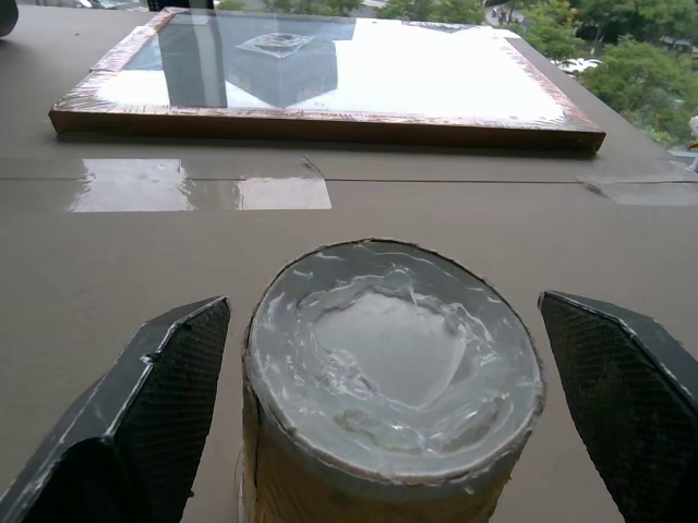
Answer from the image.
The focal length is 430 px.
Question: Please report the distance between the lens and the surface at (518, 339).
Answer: 85 mm

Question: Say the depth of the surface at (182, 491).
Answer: 71 mm

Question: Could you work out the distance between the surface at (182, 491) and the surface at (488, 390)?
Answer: 55 mm

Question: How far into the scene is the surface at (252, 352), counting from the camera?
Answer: 79 mm

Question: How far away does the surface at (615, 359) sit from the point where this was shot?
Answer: 74 mm

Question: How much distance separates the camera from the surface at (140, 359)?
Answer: 67 mm

